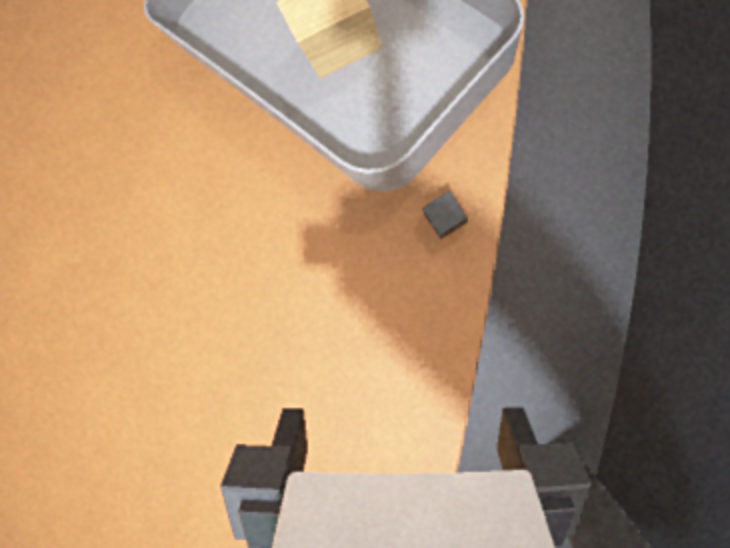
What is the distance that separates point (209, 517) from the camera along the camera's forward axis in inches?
16.84

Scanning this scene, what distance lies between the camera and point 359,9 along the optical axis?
0.352m

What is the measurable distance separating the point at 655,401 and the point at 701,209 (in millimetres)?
319

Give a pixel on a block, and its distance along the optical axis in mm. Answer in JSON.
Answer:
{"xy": [445, 215], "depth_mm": 381}

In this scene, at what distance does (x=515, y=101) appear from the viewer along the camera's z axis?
0.401 metres

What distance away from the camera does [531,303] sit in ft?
3.169

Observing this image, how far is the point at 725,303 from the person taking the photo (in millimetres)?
554

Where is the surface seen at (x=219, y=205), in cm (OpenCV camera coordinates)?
(-13.0, -6.2, 44.0)

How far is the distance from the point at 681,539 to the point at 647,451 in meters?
0.206

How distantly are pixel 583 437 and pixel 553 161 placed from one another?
0.566 m

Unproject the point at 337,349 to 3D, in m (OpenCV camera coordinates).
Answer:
(-0.023, 0.061, 0.415)

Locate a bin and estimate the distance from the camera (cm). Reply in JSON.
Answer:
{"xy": [409, 3], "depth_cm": 41.8}

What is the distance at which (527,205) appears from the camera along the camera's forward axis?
977 mm

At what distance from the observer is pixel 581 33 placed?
0.974 metres

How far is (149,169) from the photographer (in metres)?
0.456
